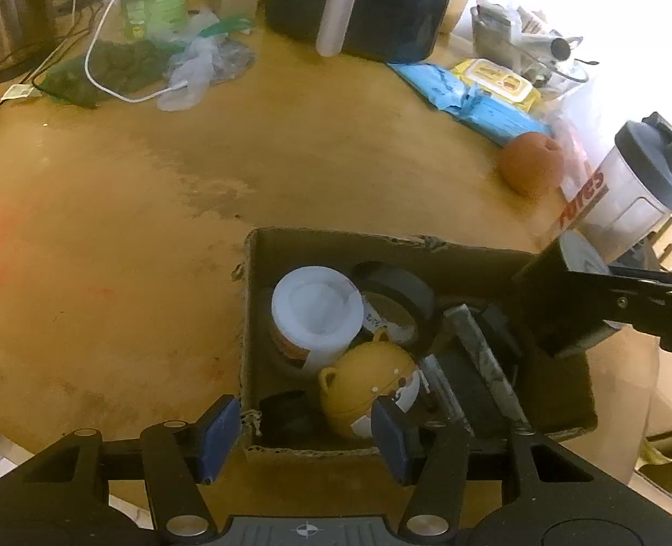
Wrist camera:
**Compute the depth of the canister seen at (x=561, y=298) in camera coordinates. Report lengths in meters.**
~0.166 m

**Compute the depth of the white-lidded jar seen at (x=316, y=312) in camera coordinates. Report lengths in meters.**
~0.230 m

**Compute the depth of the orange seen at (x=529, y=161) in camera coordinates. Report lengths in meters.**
~0.400 m

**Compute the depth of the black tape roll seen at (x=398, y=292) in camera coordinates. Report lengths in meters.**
~0.237 m

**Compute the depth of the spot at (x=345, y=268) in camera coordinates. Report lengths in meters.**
~0.273 m

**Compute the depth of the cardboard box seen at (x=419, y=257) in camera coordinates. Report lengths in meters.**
~0.274 m

